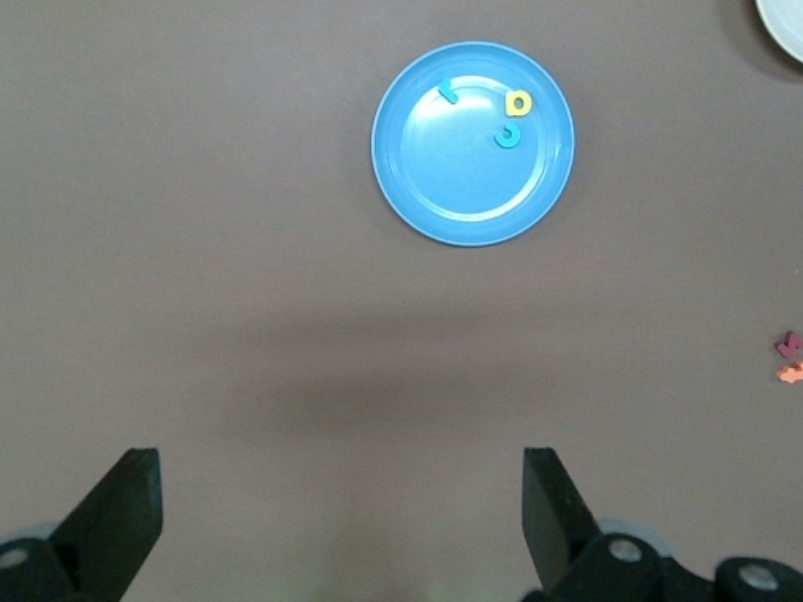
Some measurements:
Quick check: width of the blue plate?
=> 198 mm
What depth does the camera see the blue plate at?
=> 615 mm
